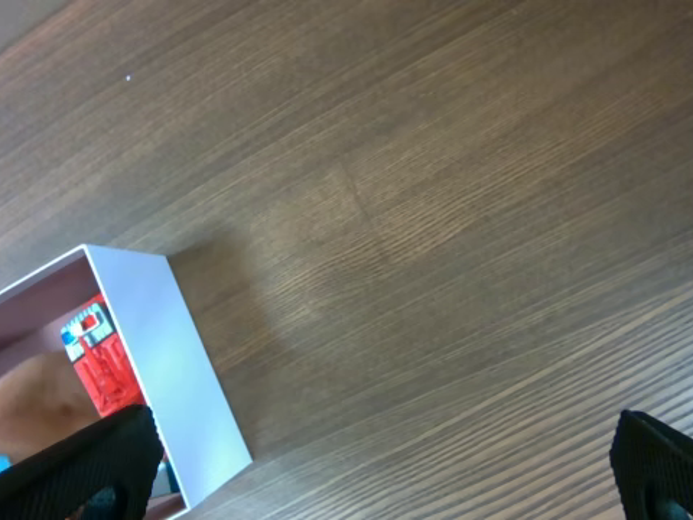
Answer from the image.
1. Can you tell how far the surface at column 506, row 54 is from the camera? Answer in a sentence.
I'd say 36.5 cm.
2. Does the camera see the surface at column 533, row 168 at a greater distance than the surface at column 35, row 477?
Yes
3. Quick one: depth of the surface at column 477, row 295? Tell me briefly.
Maybe 35.3 cm.
